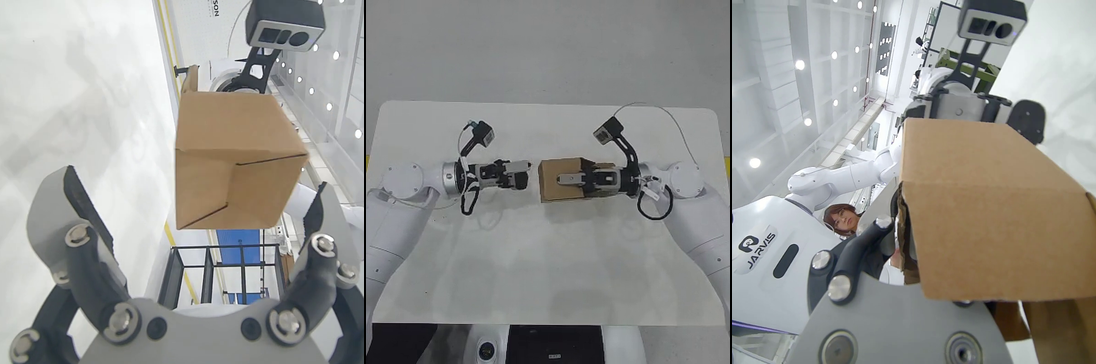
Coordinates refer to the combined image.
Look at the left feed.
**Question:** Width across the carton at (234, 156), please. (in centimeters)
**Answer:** Approx. 7.8 cm.

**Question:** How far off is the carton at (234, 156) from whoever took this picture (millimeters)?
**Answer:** Approx. 128 mm.

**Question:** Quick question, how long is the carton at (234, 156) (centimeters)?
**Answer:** Approx. 11.0 cm.

